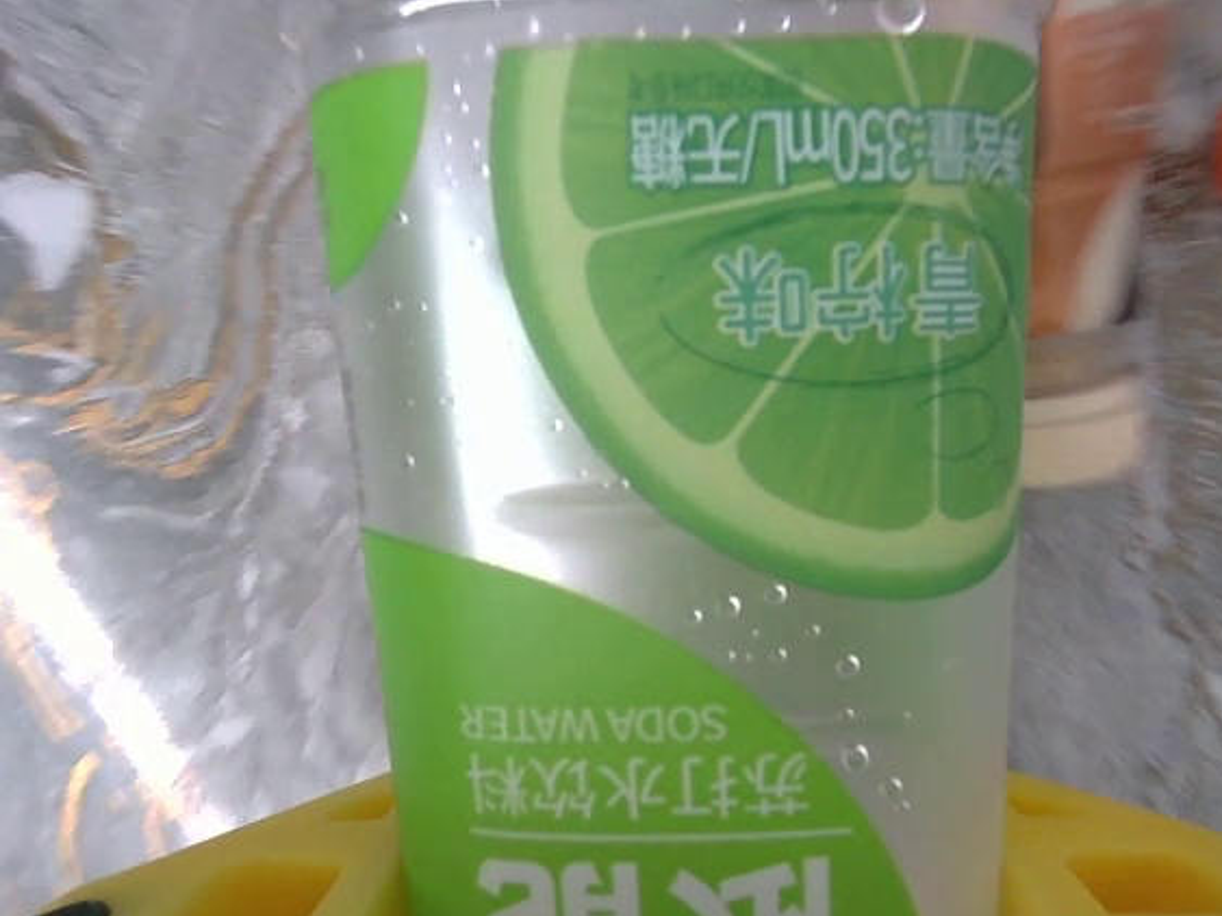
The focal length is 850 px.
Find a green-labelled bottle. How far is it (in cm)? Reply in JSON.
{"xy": [673, 528], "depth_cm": 5.7}
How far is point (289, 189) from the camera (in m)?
0.16
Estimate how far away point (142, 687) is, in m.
0.17
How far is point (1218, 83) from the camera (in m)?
0.19
